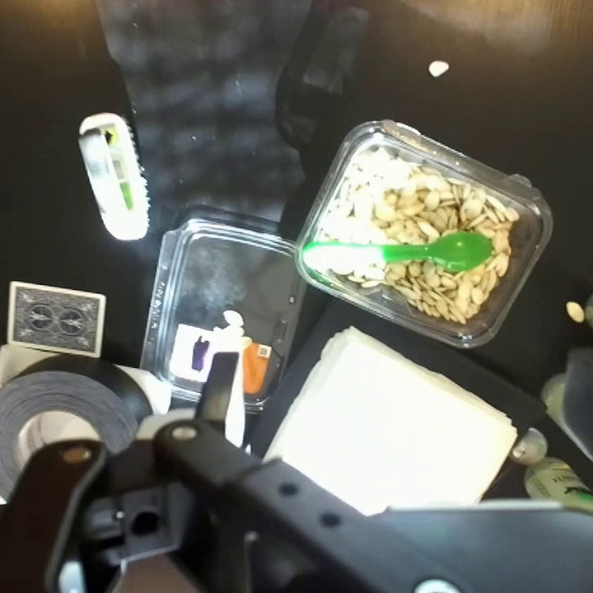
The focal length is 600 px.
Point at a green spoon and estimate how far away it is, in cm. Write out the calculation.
Location: (459, 252)
Endpoints: (304, 263), (492, 249)
Apparent size = sqrt((492 - 304)^2 + (263 - 249)^2) = 189 px
Real size ≈ 15.5 cm
Distance from the camera = focal length * real size / apparent size = 600 * 15.5 / 189 = 49.2 cm
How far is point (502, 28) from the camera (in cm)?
51.0
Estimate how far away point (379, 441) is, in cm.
54.0
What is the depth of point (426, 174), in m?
0.497
